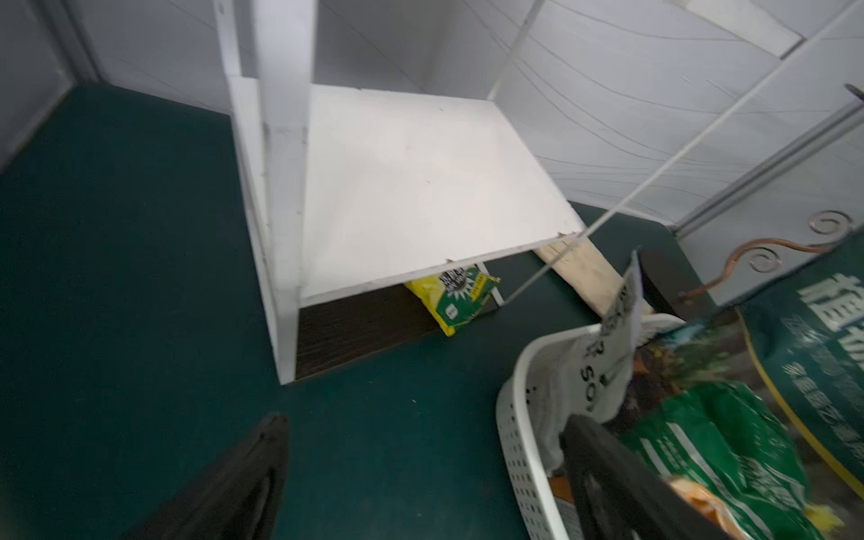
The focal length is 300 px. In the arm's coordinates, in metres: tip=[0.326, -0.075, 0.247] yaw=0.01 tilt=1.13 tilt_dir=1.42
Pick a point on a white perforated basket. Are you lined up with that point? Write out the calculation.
White perforated basket: at (535, 362)
Where the gripper would land if lowered straight down: (341, 478)
Gap right in the picture ≈ 0.184 m
Gap up in the picture ≈ 0.097 m
Picture right, in the arm's axes = (cos(yaw), sin(yaw)) = (cos(0.01), sin(0.01)) = (1.000, 0.010)
Picture up, in the arm's axes = (-sin(yaw), cos(yaw)) = (-0.010, 1.000)
Move = gap right × picture right + gap up × picture up = 0.184 × (1.000, 0.010) + 0.097 × (-0.010, 1.000) = (0.183, 0.099) m
Target = tip + move = (0.326, -0.075) + (0.183, 0.099) = (0.509, 0.024) m
Distance to move = √(0.183² + 0.099²) = 0.208 m
Lined up (within 0.02 m)? 0.208 ≥ 0.02, so no
